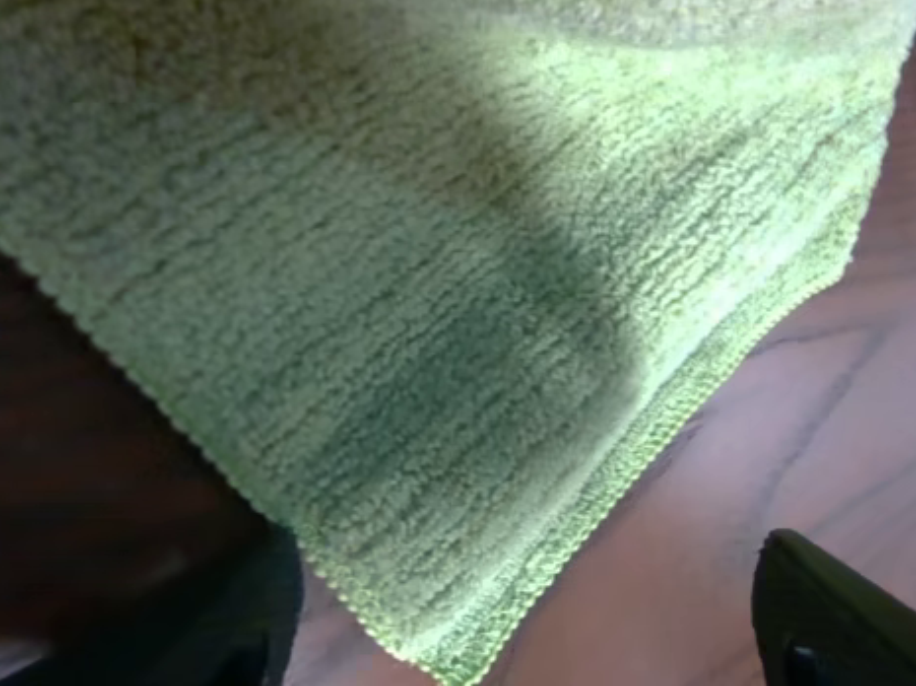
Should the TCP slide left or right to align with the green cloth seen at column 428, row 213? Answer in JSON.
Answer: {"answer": "left"}
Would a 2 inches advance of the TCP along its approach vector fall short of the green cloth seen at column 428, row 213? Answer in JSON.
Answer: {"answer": false}
